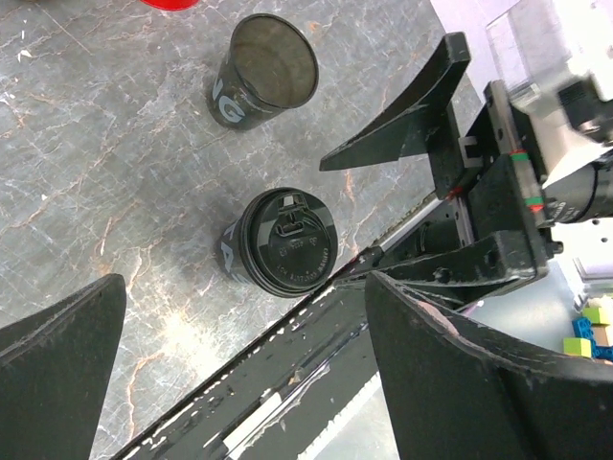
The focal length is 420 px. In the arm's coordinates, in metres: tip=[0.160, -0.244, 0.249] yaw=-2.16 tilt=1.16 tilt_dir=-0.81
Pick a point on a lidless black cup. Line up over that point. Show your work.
Lidless black cup: at (266, 81)
Where the gripper would land: (122, 308)
Gap right in the picture ≈ 0.126 m
Gap up in the picture ≈ 0.232 m
Picture right, in the arm's axes = (cos(yaw), sin(yaw)) = (cos(-2.16), sin(-2.16)) = (-0.556, -0.831)
Picture up, in the arm's axes = (-sin(yaw), cos(yaw)) = (0.831, -0.556)
Move = gap right × picture right + gap up × picture up = 0.126 × (-0.556, -0.831) + 0.232 × (0.831, -0.556) = (0.123, -0.234) m
Target = tip + move = (0.160, -0.244) + (0.123, -0.234) = (0.283, -0.478) m
Length of the move = √(0.123² + (-0.234)²) = 0.264 m
Lined up to begin with (within 0.02 m)? 0.264 ≥ 0.02, so no
